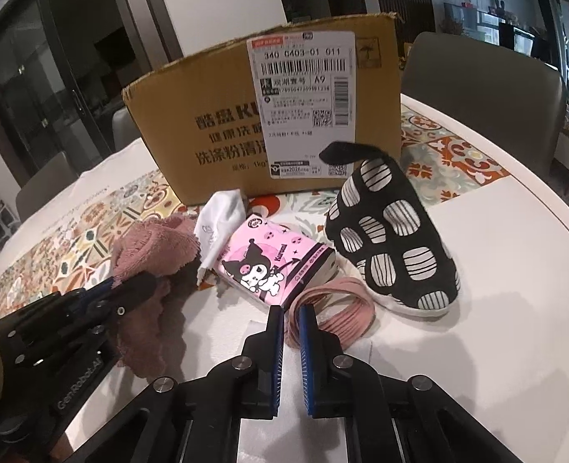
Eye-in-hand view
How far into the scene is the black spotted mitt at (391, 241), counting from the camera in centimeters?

approximately 12.2cm

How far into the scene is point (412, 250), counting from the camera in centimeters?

approximately 11.2cm

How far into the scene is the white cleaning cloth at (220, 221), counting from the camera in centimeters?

approximately 19.8cm

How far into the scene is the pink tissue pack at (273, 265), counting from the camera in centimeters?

approximately 15.3cm

